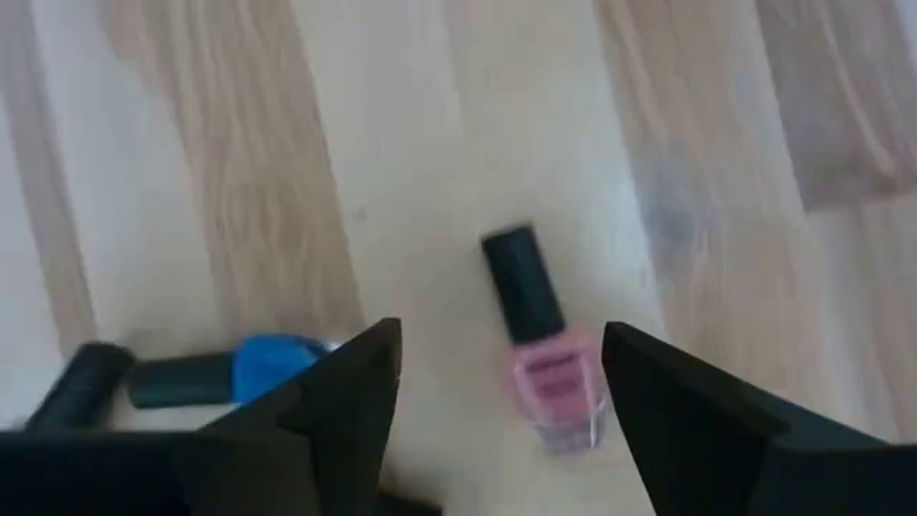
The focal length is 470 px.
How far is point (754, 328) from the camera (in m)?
0.136
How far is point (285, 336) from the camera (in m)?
0.143
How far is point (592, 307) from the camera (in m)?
0.140
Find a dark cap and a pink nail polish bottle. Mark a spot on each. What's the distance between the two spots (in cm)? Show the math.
Dark cap: at (533, 316), depth ≈ 13.7 cm
Pink nail polish bottle: at (555, 377), depth ≈ 13.8 cm
Offset across the image ≈ 1.9 cm
Depth offset = 13.8 − 13.7 = 0.1 cm
Total distance = √(offset across the image² + depth offset²) = √(1.9² + 0.1²) = 1.9 cm
